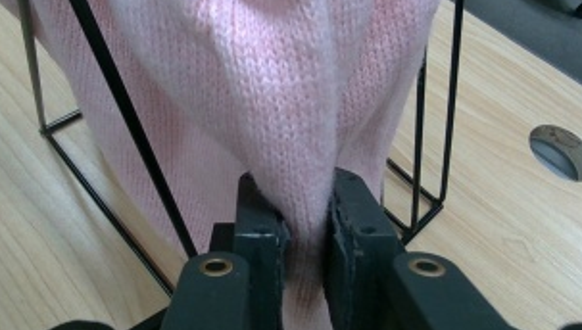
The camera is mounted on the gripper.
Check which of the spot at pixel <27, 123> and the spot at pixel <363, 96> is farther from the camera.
The spot at pixel <27, 123>

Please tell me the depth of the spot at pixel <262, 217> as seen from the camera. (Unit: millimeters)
Approximately 85 millimetres

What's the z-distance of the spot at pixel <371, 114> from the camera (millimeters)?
Approximately 98 millimetres

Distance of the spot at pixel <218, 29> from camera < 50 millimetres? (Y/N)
N

